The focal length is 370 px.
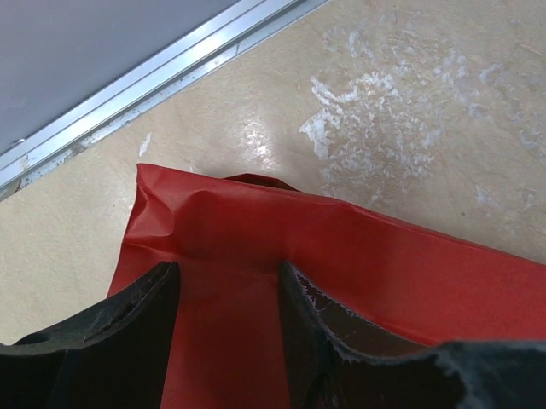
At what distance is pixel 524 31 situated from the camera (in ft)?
0.640

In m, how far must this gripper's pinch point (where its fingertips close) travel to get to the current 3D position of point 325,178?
0.088

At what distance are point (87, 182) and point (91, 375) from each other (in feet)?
0.599

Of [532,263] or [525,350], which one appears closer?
[525,350]

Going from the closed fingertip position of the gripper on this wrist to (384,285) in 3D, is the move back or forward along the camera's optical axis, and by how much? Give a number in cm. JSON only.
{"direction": "forward", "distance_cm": 3.7}

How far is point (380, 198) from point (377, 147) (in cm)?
2.8

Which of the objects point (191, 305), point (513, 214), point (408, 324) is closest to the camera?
point (191, 305)

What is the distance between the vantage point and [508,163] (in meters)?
0.203

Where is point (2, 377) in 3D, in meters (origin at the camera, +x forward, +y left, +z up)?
(0.042, 0.033, -0.021)

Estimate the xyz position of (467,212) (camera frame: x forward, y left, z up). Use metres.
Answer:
(0.207, -0.106, -0.004)

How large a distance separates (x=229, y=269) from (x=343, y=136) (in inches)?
3.82

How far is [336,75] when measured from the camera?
0.202 metres

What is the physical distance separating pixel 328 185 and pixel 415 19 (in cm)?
9.7

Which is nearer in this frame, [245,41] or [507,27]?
[507,27]

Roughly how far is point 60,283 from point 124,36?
0.160 m

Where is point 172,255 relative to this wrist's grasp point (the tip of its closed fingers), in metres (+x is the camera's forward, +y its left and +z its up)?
(0.016, 0.027, 0.002)

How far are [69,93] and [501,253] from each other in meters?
0.272

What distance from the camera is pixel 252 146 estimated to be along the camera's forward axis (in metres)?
0.209

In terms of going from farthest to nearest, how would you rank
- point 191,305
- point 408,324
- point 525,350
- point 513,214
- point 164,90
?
point 164,90
point 513,214
point 408,324
point 191,305
point 525,350

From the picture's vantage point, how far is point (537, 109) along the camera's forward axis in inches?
7.84

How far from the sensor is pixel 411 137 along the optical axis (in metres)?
0.204

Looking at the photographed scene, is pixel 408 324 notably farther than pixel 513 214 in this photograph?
No

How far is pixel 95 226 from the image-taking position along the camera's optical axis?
220 mm

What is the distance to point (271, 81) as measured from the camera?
20.5cm

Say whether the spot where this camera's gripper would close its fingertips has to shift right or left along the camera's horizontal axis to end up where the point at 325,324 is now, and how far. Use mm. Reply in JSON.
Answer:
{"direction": "right", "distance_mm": 30}

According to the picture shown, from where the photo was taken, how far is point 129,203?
0.217m

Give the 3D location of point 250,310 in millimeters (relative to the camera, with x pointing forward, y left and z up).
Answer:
(169, 11, -49)
